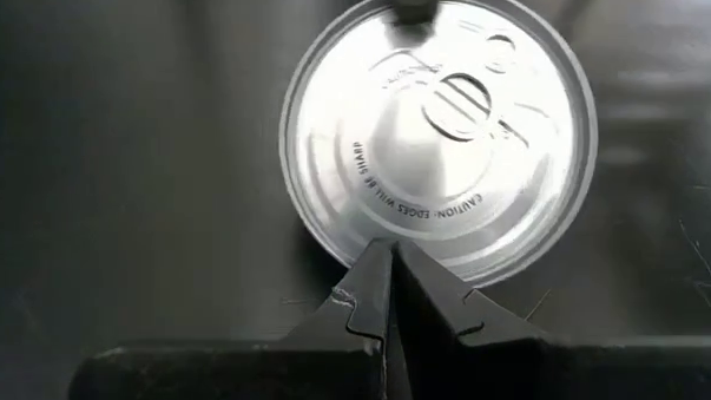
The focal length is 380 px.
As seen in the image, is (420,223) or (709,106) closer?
(420,223)

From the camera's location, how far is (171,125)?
0.482 ft

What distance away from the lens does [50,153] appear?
13.5 centimetres

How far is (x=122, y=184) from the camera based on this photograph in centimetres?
13.2

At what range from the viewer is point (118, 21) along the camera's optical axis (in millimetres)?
172

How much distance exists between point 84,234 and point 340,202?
8.2cm

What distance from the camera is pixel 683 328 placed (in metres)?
0.129

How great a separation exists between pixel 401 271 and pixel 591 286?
0.276 feet

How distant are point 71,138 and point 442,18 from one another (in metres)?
0.136

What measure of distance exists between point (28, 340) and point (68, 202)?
0.043 metres

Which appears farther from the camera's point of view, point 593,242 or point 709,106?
point 709,106

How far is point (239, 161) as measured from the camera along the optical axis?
14.1cm

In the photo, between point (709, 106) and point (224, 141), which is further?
point (709, 106)

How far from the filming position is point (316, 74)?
124 mm

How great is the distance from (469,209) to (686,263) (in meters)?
0.098

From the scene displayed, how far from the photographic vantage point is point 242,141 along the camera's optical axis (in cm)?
14.7

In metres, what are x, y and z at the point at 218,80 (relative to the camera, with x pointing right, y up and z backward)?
(-0.057, 0.050, -0.161)

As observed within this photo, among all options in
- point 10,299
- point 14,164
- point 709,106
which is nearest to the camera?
point 10,299

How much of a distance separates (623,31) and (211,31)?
0.732 ft

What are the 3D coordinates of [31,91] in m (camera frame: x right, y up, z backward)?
(-0.124, 0.042, -0.148)

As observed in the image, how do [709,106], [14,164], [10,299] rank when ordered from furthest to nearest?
[709,106], [14,164], [10,299]

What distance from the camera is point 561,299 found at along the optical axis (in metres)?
0.129

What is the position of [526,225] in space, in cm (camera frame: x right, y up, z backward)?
(5.0, -0.8, -11.2)
